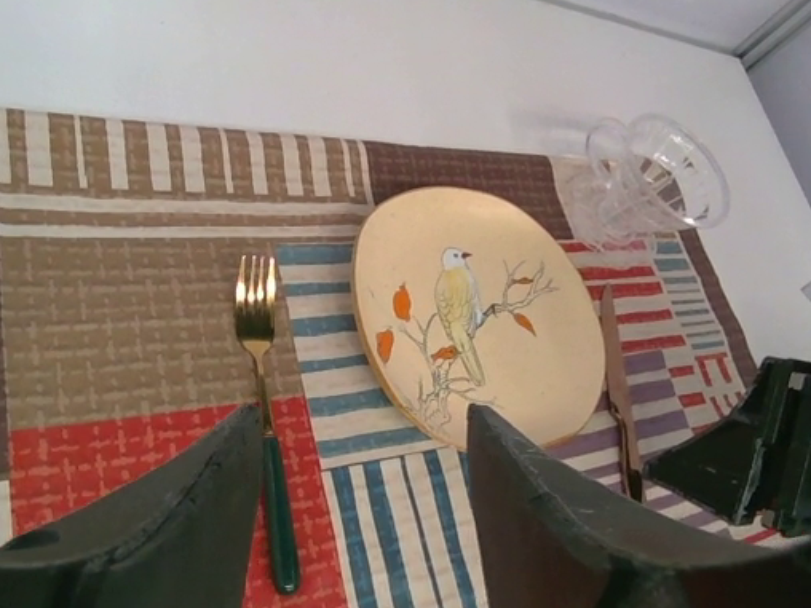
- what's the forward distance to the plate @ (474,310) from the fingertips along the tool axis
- About 0.220 m
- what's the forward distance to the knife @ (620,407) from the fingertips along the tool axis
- About 0.183 m
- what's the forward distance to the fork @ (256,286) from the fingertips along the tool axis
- About 0.191 m
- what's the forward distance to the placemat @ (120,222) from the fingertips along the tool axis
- About 0.208 m
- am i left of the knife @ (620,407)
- Yes
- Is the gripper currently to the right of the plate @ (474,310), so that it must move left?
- No
